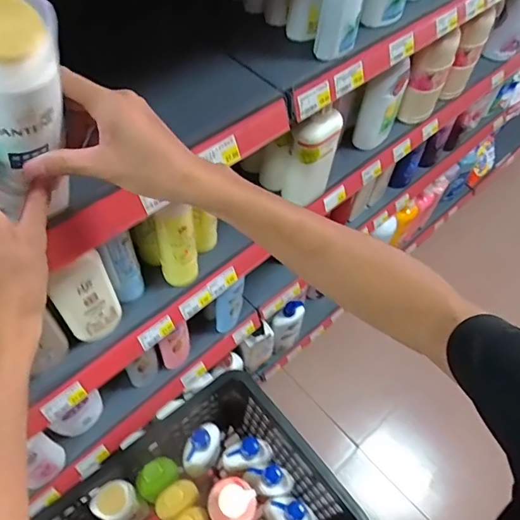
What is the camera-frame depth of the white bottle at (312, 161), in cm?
80.8
